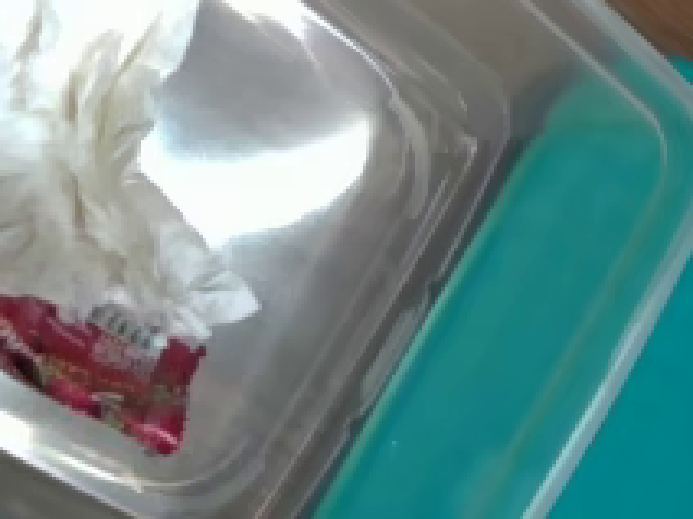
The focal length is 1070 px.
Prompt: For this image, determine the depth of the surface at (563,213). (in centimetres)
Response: 33.8 centimetres

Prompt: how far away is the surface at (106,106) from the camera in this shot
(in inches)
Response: 10.7 inches

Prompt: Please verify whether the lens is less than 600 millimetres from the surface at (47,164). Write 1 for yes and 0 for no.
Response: 1

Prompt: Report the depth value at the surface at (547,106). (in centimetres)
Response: 34.6 centimetres

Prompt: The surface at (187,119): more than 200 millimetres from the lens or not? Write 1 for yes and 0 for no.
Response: 1

